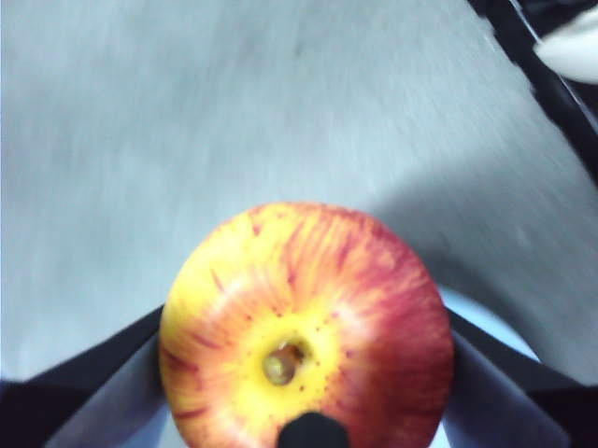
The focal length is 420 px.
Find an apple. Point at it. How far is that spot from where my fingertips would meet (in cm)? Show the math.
Where the fingertips would meet: pixel (306, 303), depth ≈ 13.4 cm
Apple: pixel (302, 310), depth ≈ 8.2 cm
Forward = object depth − fingertip depth = 8.2 − 13.4 = -5.2 cm
Right of the fingertips ≈ -0.1 cm
Down from the fingertips ≈ -0.9 cm
Distance = √(forward² + right² + down²) = √((-5.2)² + (-0.1)² + (-0.9)²) = 5.3 cm
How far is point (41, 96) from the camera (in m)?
0.241
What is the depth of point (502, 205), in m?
0.237
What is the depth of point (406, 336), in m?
0.083
